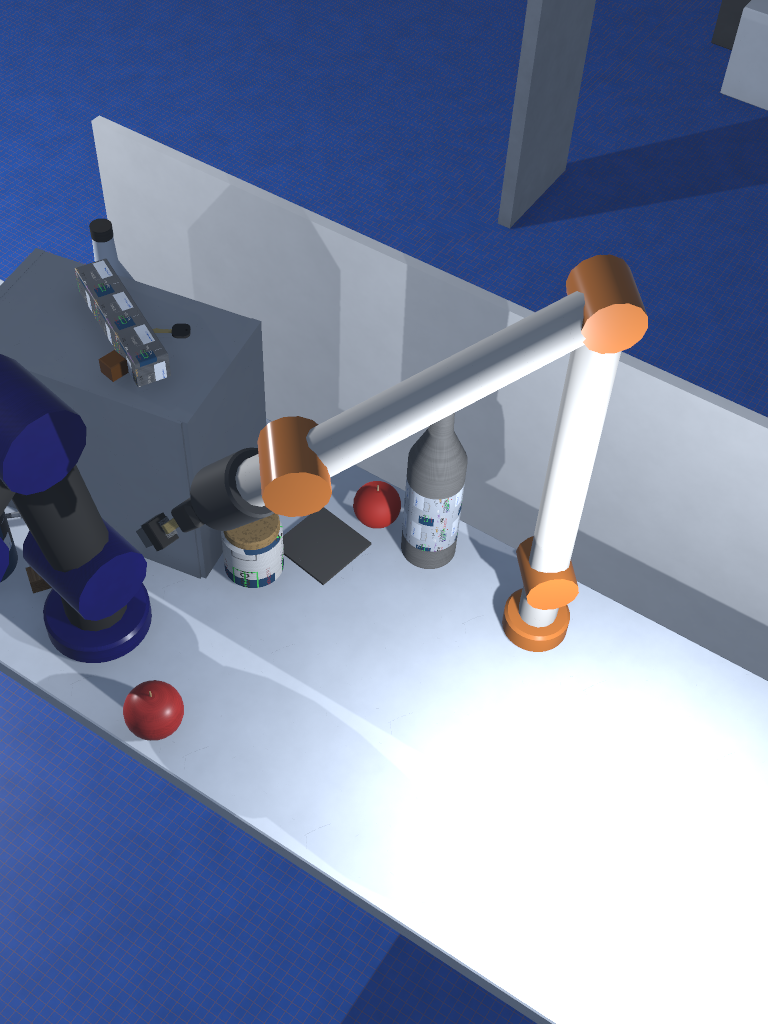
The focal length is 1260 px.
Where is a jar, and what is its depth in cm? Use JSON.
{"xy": [254, 552], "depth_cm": 162.9}
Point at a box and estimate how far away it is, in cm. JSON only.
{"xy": [123, 322], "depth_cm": 150.9}
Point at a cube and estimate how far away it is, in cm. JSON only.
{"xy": [113, 365], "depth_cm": 148.3}
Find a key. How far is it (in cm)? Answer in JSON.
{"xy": [176, 330], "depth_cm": 155.4}
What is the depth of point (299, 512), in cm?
120.3
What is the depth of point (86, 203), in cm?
337.7
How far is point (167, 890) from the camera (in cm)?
219.8
